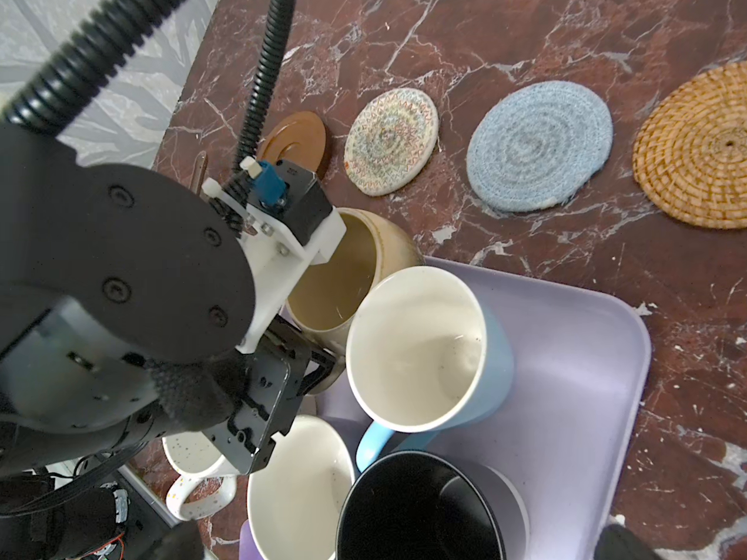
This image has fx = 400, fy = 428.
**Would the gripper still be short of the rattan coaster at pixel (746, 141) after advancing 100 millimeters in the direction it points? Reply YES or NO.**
YES

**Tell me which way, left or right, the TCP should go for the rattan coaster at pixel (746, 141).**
right

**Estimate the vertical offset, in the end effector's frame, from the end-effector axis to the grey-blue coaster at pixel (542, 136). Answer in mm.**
up 63

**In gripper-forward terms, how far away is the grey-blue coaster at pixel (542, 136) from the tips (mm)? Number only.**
273

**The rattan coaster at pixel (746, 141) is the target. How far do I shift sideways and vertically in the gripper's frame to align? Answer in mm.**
right 222; up 66

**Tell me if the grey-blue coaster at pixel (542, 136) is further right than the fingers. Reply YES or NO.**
YES

